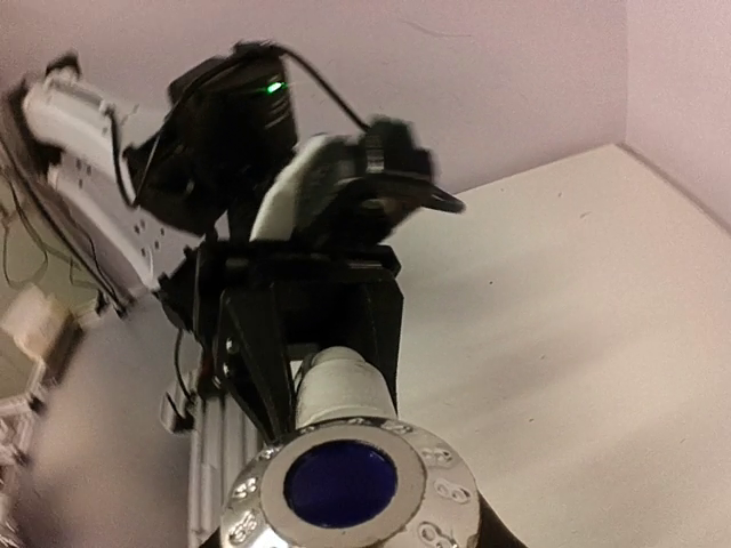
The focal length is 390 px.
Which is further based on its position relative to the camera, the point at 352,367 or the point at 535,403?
the point at 535,403

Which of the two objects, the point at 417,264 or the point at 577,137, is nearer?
the point at 417,264

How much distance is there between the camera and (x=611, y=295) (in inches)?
16.32

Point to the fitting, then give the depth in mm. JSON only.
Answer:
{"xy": [338, 381], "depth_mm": 128}

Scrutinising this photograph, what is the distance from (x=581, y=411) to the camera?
1.099 feet

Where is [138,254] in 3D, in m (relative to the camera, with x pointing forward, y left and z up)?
(0.401, 0.248, 0.024)

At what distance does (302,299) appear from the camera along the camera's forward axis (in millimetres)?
169

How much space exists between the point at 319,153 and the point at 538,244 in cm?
46.5

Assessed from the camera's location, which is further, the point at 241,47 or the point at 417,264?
the point at 417,264

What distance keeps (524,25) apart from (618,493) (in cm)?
62.4

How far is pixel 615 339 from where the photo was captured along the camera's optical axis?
0.37 meters

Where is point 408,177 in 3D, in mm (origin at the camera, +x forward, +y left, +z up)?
(115, -15, 29)

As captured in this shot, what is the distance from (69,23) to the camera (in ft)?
1.22

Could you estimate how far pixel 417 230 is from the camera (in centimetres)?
61.2

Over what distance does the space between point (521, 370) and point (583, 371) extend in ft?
0.23

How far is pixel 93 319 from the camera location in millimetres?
707

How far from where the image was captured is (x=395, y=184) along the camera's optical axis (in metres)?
0.12

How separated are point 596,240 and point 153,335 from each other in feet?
2.34
